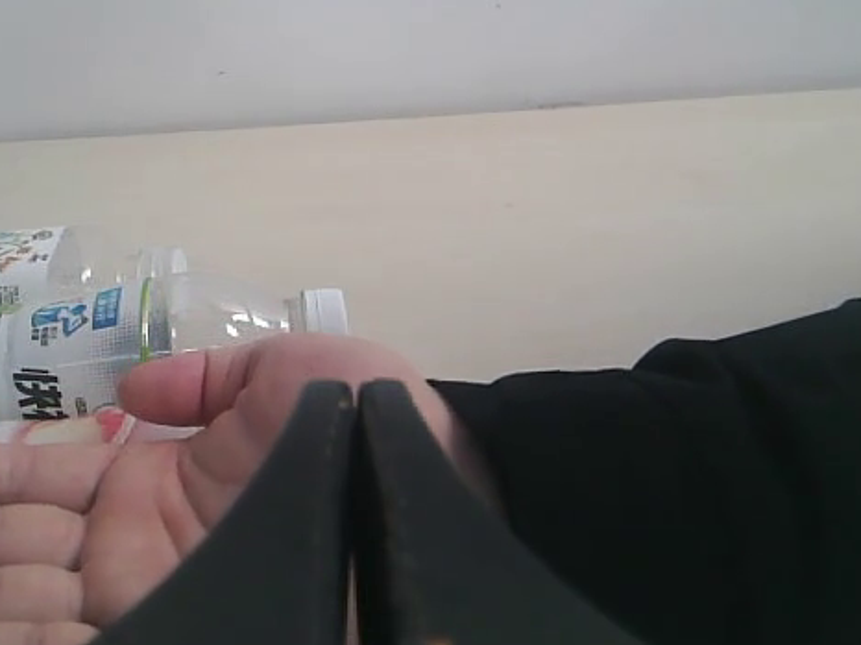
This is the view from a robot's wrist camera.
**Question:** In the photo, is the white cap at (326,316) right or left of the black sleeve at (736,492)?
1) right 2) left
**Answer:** 2)

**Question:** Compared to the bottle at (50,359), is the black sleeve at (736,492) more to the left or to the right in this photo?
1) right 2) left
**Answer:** 1)

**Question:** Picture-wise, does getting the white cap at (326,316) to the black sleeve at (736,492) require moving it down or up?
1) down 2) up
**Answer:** 1)

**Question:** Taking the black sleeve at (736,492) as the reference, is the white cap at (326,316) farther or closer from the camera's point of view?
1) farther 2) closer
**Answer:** 1)

